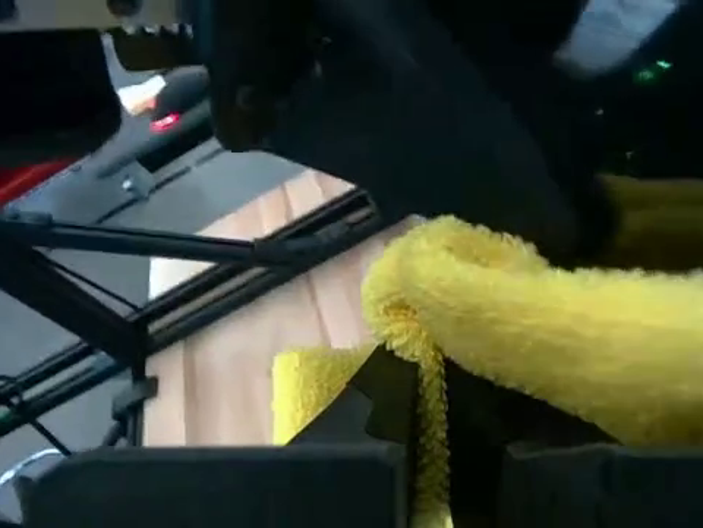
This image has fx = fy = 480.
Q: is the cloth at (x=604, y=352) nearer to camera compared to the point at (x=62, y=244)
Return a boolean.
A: True
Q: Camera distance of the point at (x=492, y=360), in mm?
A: About 75 millimetres.
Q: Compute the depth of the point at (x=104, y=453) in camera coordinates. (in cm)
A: Roughly 3.5 centimetres from the viewpoint.
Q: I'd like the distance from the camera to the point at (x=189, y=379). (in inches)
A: It's 20.4 inches away.
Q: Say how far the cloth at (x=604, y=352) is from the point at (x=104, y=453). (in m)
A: Just about 0.063 metres.
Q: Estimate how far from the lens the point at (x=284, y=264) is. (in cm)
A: Roughly 54.6 centimetres.
